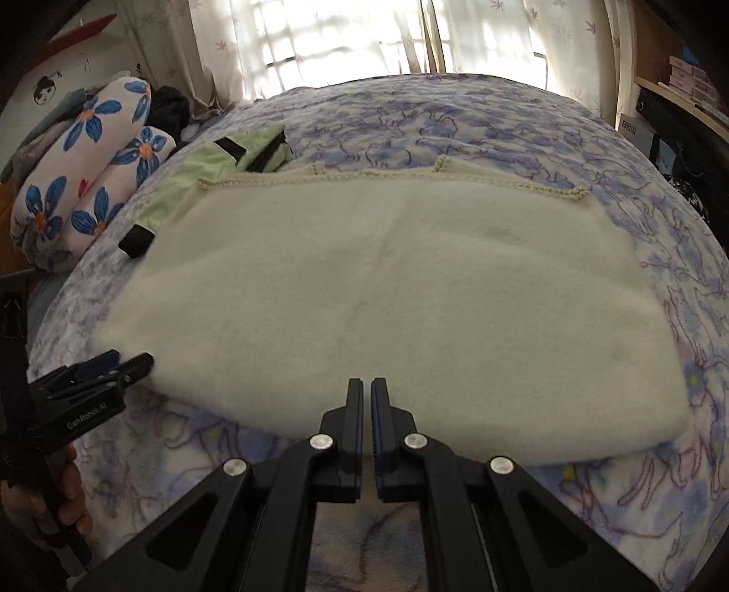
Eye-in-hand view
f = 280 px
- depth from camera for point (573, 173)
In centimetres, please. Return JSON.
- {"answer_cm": 30}
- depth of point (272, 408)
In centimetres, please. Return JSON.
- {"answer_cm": 15}
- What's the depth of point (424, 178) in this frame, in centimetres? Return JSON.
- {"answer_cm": 27}
